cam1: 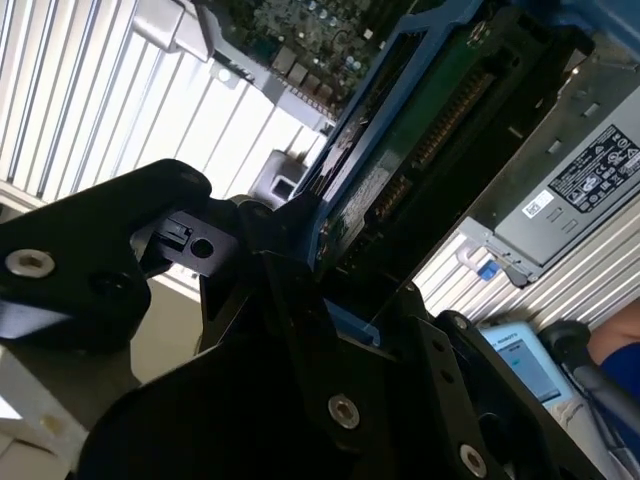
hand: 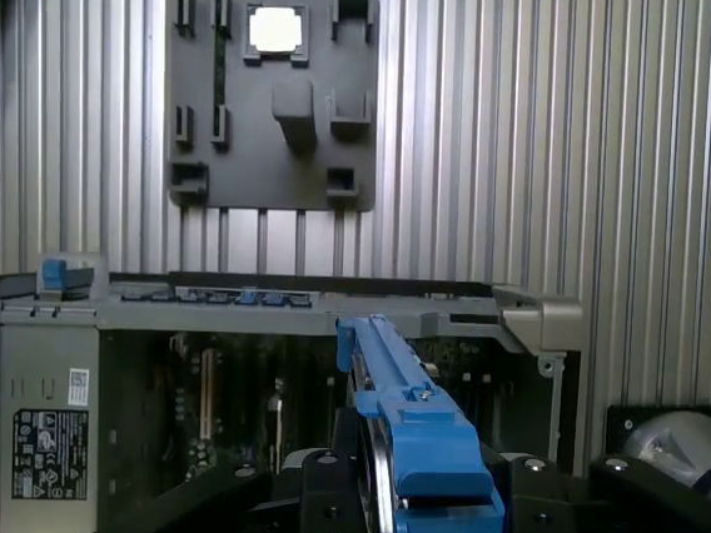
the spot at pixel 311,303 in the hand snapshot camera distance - 0.370 m
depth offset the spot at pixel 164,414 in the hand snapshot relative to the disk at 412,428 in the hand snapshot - 0.362 m
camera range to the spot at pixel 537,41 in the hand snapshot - 0.534 m
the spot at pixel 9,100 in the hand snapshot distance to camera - 0.494 m
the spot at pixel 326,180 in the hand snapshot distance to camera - 0.507 m
